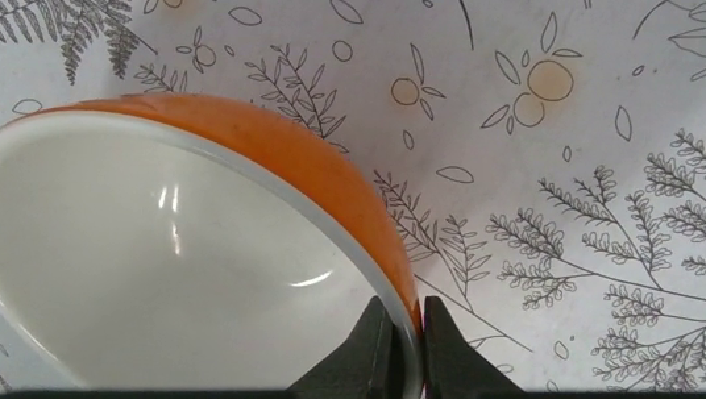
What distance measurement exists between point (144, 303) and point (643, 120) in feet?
0.510

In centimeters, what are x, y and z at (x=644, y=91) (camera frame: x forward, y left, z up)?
(15.1, -8.1, 3.0)

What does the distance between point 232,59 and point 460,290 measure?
0.340 feet

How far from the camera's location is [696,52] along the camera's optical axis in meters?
0.144

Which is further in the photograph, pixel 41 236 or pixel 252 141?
pixel 41 236

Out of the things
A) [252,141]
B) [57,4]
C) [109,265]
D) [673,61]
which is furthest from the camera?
[57,4]

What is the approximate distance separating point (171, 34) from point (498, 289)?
0.132m

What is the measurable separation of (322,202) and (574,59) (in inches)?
3.53

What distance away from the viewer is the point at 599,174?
0.527 ft

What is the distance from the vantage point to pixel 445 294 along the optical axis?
18.7 centimetres

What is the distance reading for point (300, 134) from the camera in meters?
0.134

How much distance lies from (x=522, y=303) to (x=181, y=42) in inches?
5.42

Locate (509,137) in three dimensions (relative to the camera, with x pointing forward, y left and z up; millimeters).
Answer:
(166, -47, 18)

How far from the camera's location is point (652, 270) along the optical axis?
0.164m

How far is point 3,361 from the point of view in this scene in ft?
0.847

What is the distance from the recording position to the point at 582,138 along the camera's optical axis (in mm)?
159

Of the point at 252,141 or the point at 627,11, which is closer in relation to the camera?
the point at 252,141

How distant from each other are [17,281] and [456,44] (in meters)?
0.135

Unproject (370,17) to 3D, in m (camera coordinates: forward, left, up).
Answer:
(0.168, -0.006, 0.053)

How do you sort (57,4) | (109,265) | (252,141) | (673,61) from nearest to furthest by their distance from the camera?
(252,141) → (673,61) → (109,265) → (57,4)

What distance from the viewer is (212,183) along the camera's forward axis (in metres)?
0.171

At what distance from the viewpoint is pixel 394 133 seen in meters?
0.176
